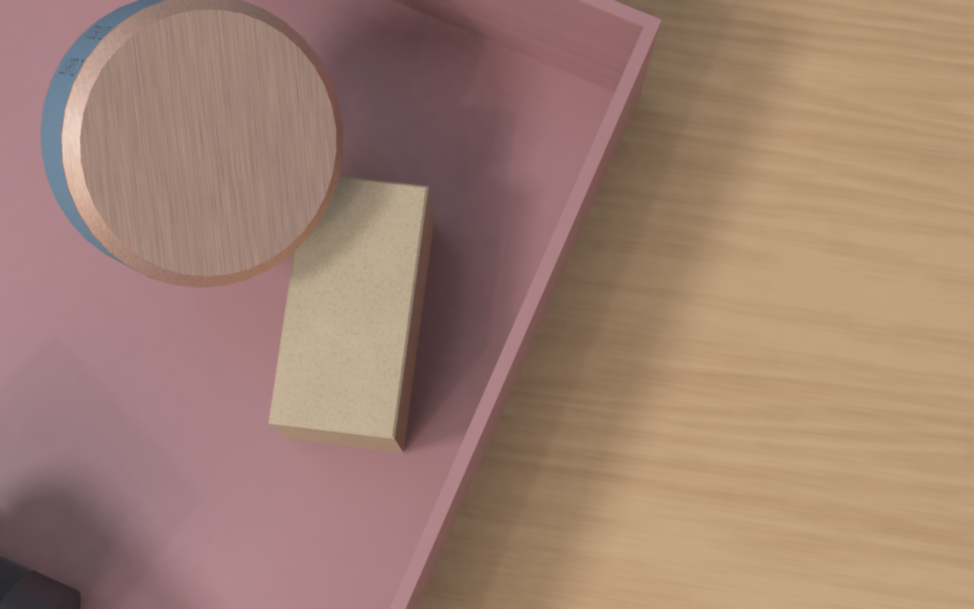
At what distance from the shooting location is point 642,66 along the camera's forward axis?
514 mm

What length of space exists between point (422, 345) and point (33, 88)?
16.6cm

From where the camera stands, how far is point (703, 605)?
550 mm

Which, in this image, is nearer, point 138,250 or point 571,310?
point 138,250

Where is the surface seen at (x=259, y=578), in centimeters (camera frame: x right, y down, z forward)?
(-7.6, 9.2, 54.9)

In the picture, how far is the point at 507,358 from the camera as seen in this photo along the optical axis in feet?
1.605

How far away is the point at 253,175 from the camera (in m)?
0.483

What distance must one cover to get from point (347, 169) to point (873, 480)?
0.210 m

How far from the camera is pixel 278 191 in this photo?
0.487 meters

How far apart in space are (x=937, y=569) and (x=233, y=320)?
9.94 inches

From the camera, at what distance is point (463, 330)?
564 millimetres

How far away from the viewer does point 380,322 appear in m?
0.513

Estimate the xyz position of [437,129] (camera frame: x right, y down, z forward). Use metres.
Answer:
(-0.017, -0.061, 0.576)

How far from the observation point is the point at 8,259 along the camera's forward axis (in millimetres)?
569

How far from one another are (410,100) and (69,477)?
6.87 inches

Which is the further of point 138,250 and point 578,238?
point 578,238
